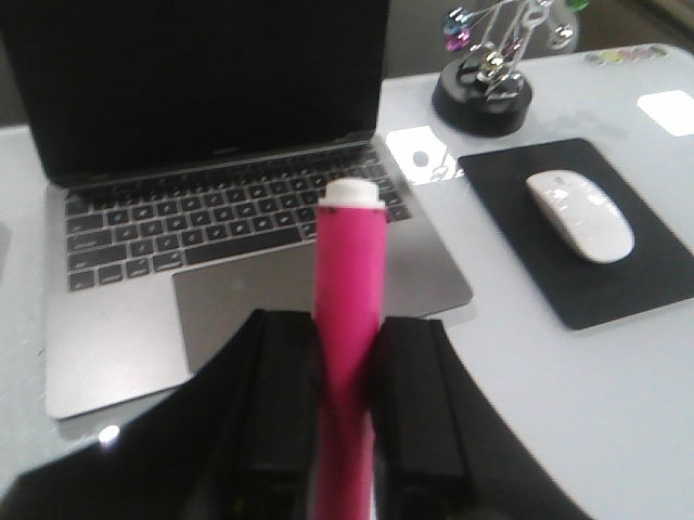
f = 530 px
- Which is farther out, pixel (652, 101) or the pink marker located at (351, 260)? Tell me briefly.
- Farther: pixel (652, 101)
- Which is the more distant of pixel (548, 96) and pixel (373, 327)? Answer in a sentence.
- Pixel (548, 96) is more distant.
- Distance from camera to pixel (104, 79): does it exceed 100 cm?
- nope
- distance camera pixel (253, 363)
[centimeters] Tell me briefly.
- Maybe 9.6 cm.
